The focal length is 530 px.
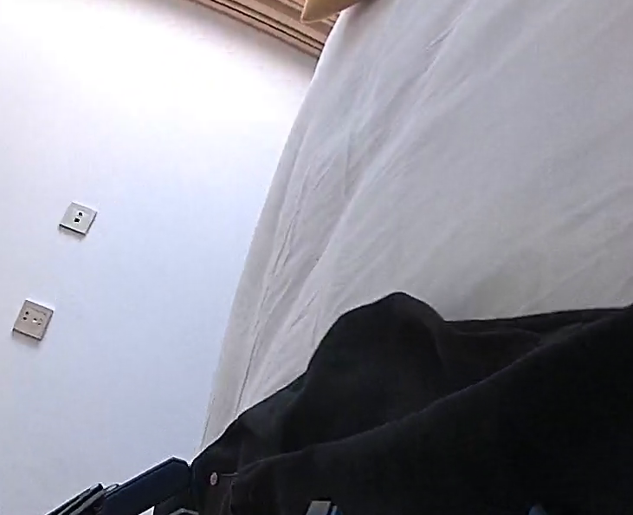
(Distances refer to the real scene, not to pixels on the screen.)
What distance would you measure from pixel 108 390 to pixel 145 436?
0.542 feet

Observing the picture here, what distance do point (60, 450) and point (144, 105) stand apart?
1304 millimetres

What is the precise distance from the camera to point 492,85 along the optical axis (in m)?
0.28

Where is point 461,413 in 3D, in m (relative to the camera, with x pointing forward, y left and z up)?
(0.133, -0.038, -0.041)

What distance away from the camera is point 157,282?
5.313ft

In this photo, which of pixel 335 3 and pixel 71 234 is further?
pixel 71 234

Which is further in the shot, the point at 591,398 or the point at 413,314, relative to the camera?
the point at 413,314

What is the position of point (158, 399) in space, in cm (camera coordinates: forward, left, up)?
(142.8, 45.8, -37.6)

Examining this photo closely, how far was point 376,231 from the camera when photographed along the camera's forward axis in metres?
0.33

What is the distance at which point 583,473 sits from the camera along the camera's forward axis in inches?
3.90

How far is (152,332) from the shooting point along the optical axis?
1528 millimetres

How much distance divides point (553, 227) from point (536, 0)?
0.635ft

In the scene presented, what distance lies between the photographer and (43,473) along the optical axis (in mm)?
1180

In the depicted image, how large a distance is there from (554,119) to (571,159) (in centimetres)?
3.2

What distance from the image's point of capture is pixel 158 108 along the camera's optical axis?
1997mm

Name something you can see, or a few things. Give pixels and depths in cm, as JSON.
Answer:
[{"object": "pants", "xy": [560, 426], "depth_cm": 10.7}]

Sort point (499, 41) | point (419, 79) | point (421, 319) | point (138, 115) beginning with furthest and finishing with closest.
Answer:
point (138, 115) → point (419, 79) → point (499, 41) → point (421, 319)

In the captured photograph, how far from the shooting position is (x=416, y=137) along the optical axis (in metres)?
0.35
